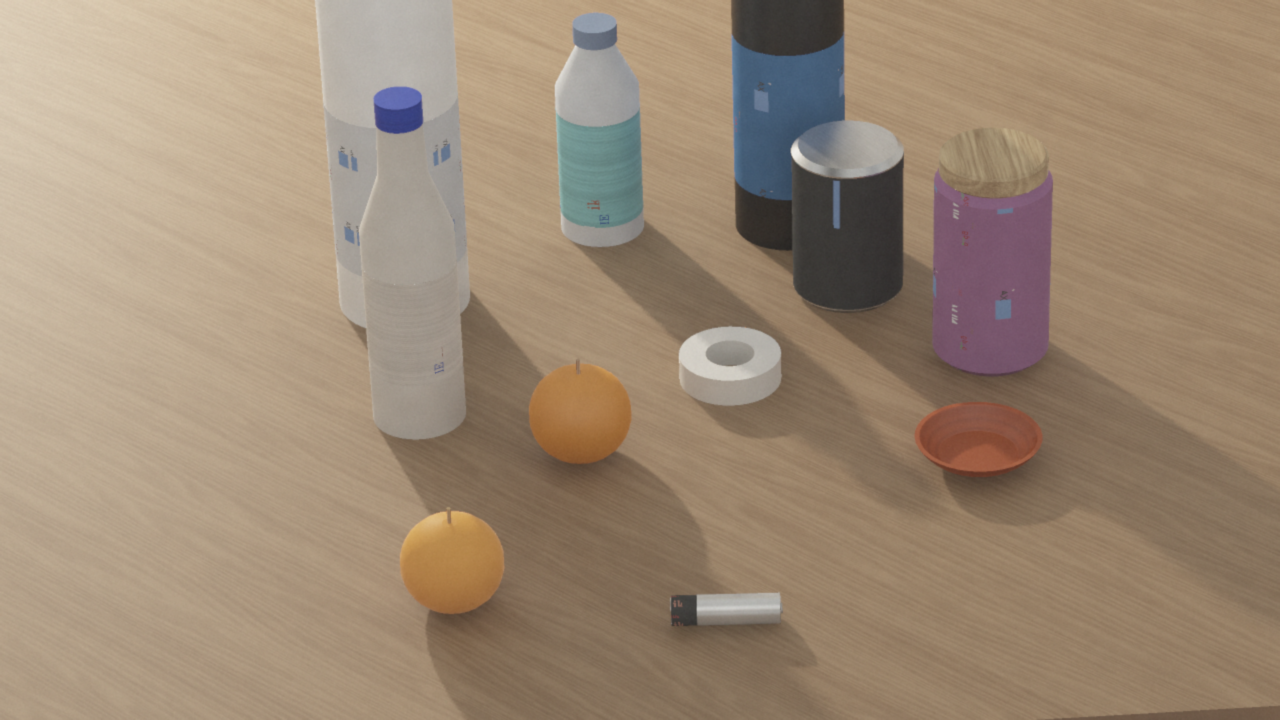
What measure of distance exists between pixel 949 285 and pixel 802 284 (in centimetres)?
13.7

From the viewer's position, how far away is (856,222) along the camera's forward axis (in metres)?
2.674

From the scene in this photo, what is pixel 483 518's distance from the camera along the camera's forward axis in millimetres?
2522

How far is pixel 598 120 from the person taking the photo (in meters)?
2.747

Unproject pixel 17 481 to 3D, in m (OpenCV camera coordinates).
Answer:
(-0.393, 0.077, 2.573)

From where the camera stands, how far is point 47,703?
237.2cm

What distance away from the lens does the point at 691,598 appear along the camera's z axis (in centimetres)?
241.1

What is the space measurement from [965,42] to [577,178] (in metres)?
0.405

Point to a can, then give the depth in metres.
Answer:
(847, 216), 2.672 metres

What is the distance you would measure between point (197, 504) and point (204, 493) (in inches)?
0.50

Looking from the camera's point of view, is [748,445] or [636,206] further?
[636,206]

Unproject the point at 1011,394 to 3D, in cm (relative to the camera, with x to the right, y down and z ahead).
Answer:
(23.9, 2.2, 262.4)

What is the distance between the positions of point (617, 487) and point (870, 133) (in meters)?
0.321

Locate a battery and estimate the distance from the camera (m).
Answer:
[726,609], 2.407 m

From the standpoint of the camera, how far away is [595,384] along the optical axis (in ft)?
8.340

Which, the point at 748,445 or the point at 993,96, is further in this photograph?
the point at 993,96

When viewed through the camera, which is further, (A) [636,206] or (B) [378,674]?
(A) [636,206]

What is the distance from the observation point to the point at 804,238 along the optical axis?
2.698 m

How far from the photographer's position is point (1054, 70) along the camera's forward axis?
9.834 ft
